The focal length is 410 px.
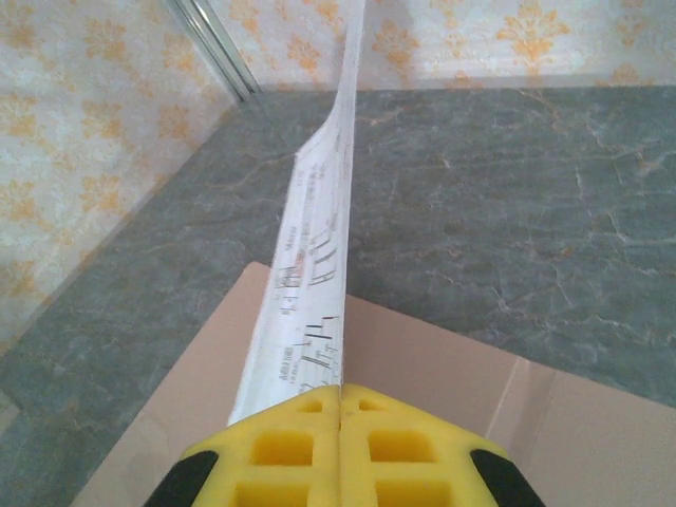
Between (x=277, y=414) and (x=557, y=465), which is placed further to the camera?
(x=557, y=465)

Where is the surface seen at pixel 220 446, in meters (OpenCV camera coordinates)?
(-0.019, 0.031, 0.065)

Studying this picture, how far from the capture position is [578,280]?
239mm

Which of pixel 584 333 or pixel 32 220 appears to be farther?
pixel 32 220

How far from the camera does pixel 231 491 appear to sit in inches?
2.21

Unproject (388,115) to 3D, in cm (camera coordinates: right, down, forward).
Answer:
(4.7, -13.9, 42.7)

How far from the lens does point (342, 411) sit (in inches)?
3.00

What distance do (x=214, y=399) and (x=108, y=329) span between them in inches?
7.03

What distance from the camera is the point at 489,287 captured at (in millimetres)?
260

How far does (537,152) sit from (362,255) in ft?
0.505

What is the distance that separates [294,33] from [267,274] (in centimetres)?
32.9

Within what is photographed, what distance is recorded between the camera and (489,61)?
1.276ft

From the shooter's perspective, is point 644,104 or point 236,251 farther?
point 236,251

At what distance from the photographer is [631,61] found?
320 mm

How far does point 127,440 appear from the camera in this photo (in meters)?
0.305

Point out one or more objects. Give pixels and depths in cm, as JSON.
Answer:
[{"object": "folder", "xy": [454, 364], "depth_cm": 23.7}]

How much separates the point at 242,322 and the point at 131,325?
5.35 inches

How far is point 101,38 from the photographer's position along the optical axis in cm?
50.0
